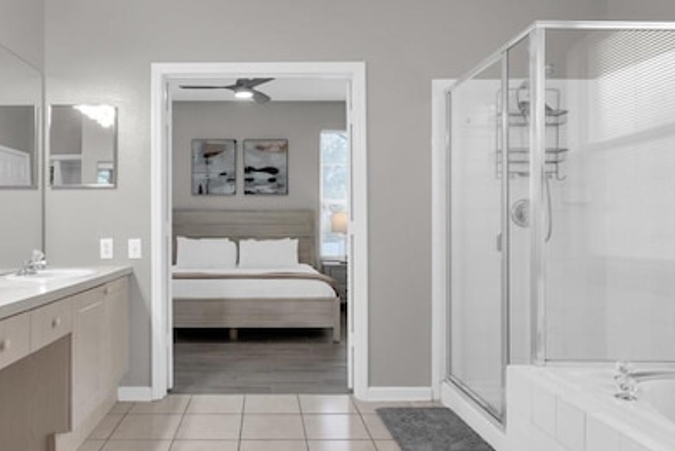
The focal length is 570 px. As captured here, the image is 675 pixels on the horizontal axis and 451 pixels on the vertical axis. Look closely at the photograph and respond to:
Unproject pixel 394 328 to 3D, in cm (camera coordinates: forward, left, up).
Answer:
(354, -33, -62)

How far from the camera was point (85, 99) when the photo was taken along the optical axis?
10.8ft

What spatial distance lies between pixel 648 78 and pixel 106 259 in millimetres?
2851

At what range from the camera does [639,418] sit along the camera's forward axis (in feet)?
5.82

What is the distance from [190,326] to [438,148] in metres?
2.72

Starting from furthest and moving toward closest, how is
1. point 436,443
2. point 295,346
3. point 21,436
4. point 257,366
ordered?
point 295,346 > point 257,366 > point 436,443 > point 21,436

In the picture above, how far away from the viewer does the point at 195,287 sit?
4.99 metres

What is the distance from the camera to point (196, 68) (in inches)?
133

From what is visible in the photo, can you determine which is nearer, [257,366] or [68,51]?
[68,51]

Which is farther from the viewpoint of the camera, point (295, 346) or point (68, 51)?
point (295, 346)

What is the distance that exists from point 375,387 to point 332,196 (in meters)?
3.92

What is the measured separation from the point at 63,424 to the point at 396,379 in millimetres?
1943

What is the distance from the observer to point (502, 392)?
9.25 ft

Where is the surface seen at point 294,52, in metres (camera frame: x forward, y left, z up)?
(3.46, 0.27, 1.04)

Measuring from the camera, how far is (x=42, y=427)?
90.9 inches

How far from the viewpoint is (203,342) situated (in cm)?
495

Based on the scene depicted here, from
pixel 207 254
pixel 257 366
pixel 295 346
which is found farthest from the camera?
pixel 207 254

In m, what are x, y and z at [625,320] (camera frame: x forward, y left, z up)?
(2.50, -1.15, -0.38)

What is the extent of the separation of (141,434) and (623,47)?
280cm

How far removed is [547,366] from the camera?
2338 millimetres

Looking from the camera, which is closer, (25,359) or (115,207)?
(25,359)

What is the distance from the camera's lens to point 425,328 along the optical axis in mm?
3563

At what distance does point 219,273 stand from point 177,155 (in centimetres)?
209
